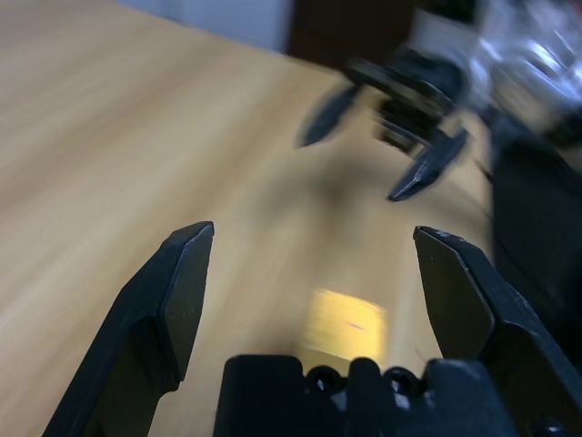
- The point at (148, 345) — depth? A rough figure will do. Use a full sentence.
- The camera is separated from the point at (148, 345) by 78mm.
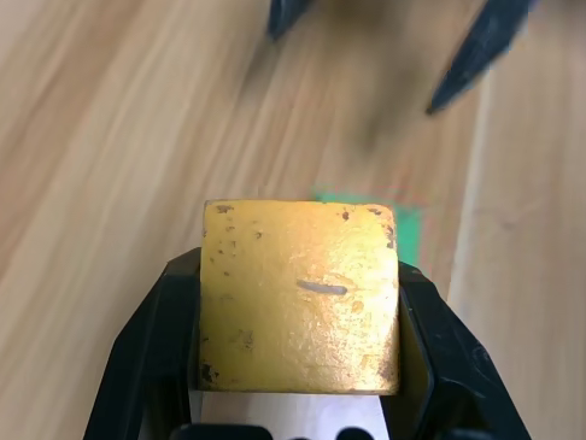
- The point at (9, 309) — depth? A rough figure will do. Use a full sentence.
- The camera is separated from the point at (9, 309) by 221mm.
